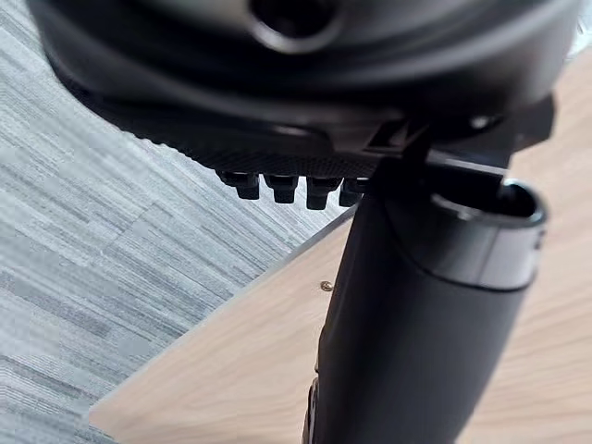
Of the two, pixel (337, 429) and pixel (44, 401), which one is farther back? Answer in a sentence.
Of pixel (337, 429) and pixel (44, 401), the more distant from the viewpoint is pixel (44, 401).
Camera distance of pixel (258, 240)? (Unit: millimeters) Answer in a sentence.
Relative to the camera, pixel (258, 240) sits at a depth of 1118 mm.
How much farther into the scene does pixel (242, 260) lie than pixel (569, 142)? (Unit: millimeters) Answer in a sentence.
Relative to pixel (569, 142), pixel (242, 260) is further back by 889 mm.
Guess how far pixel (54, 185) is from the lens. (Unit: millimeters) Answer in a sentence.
From where the picture was taken, pixel (54, 185) is about 696 mm away.
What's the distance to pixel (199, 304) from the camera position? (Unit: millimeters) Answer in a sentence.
The range from the camera to pixel (199, 304) is 802 mm.
